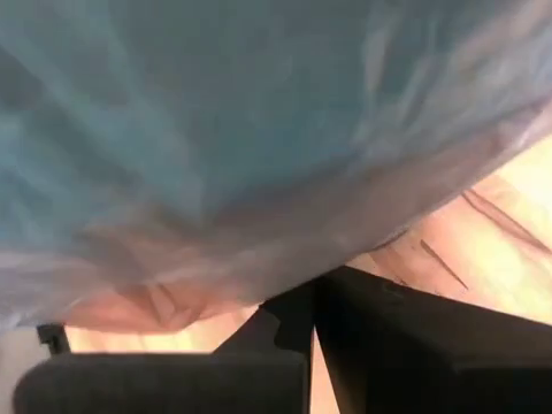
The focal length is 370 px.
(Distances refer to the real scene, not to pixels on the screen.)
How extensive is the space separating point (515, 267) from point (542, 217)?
0.031m

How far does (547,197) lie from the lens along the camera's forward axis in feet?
0.667

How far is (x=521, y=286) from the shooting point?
0.643 ft

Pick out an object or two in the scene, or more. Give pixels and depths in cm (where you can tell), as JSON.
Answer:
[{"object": "desk", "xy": [550, 207], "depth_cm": 20.1}, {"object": "blue bag", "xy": [194, 128]}]

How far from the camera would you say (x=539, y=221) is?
0.201m

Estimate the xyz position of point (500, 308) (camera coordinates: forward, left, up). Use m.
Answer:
(0.196, -0.120, -0.054)

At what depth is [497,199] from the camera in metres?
0.212

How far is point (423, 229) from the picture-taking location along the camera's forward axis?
222 mm

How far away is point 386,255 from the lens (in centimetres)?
22.5

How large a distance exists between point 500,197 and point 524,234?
0.024m

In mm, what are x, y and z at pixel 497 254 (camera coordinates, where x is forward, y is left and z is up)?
(204, -122, -26)

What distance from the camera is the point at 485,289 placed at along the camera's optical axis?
0.201 metres

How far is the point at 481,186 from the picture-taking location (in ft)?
0.712
